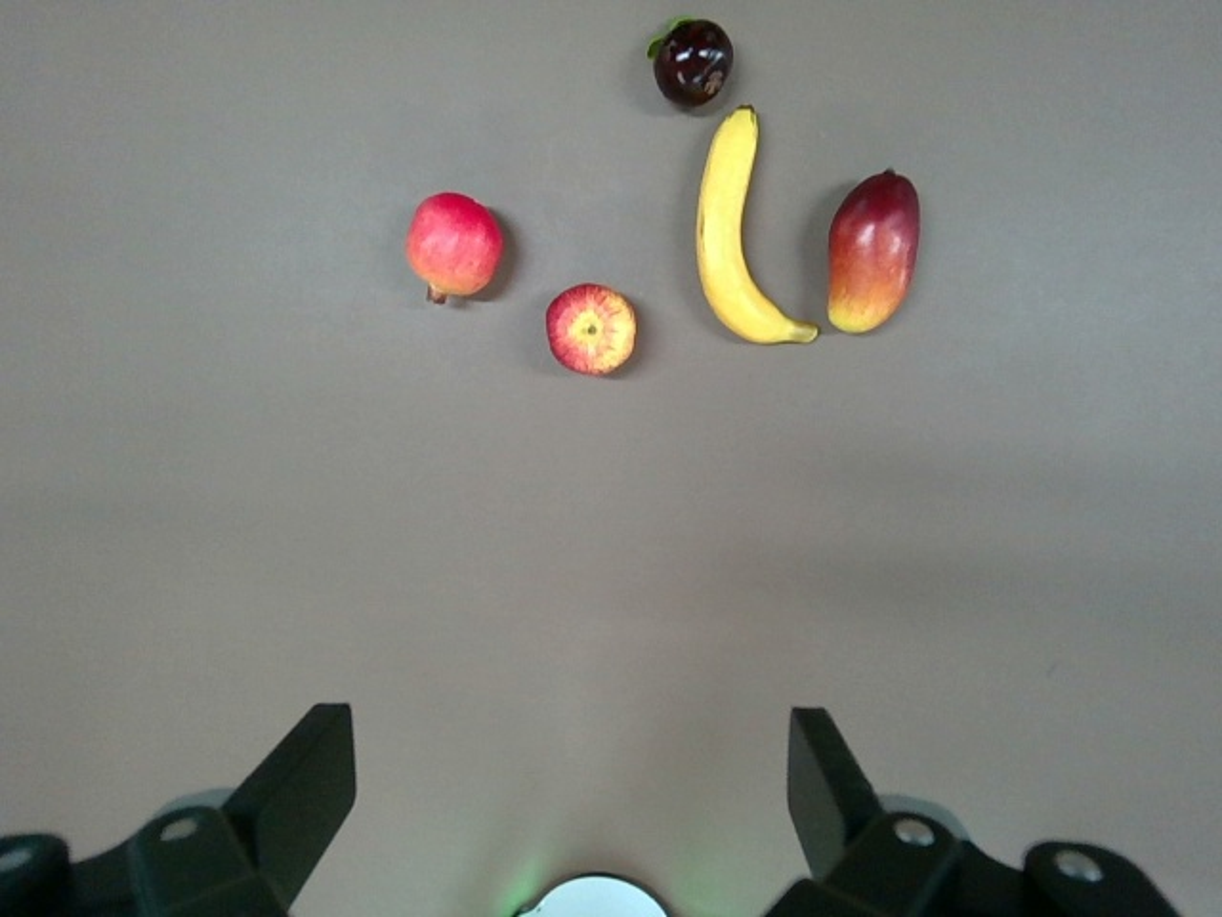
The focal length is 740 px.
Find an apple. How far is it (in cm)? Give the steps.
Location: (592, 319)
Endpoints: (590, 283), (590, 373)
Apparent size = 373 - 283 = 90 px
True size ≈ 7.0 cm
Depth = focal length · true size / apparent size = 740 · 7.0 / 90 = 57.6 cm
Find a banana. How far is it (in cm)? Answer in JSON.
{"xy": [745, 310], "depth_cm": 59.2}
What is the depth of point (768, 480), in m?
0.652
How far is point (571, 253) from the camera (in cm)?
63.2
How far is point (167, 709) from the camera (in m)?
0.742
